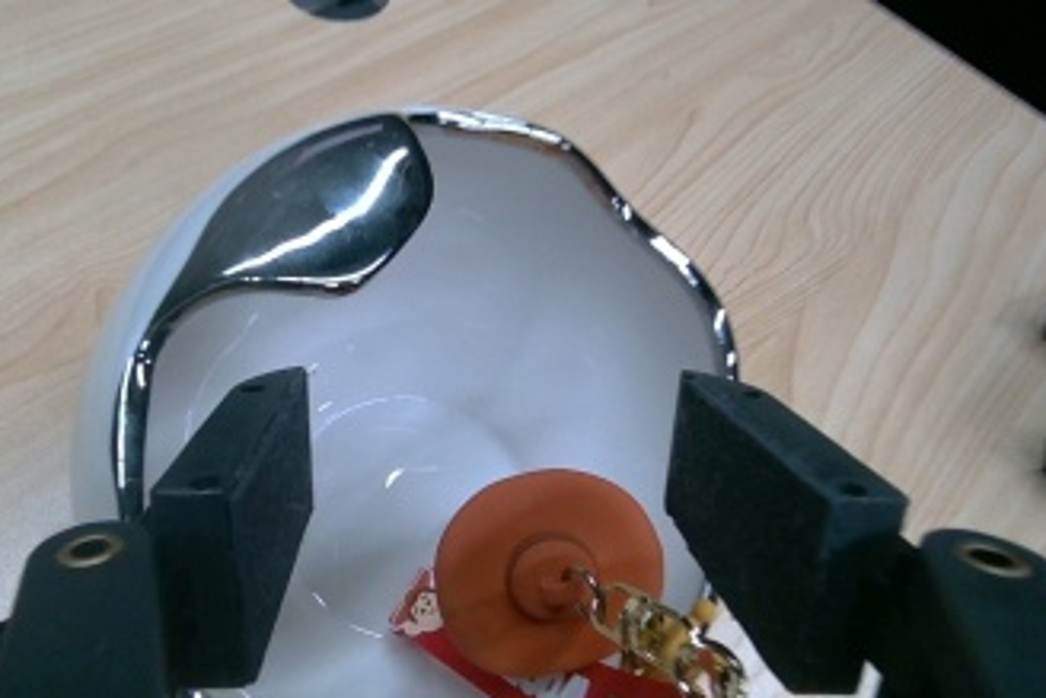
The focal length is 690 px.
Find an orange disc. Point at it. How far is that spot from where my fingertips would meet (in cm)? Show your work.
Where the fingertips would meet: at (487, 422), depth ≈ 11.2 cm
Orange disc: at (553, 521), depth ≈ 12.3 cm
Forward = object depth − fingertip depth = 12.3 − 11.2 = 1.1 cm
Right of the fingertips ≈ 1.3 cm
Down from the fingertips ≈ 1.8 cm
Straight-line distance = √(forward² + right² + down²) = √(1.1² + 1.3² + 1.8²) = 2.5 cm
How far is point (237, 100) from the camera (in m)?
0.27
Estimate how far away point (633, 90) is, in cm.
31.2
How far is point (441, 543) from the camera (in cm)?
12.5
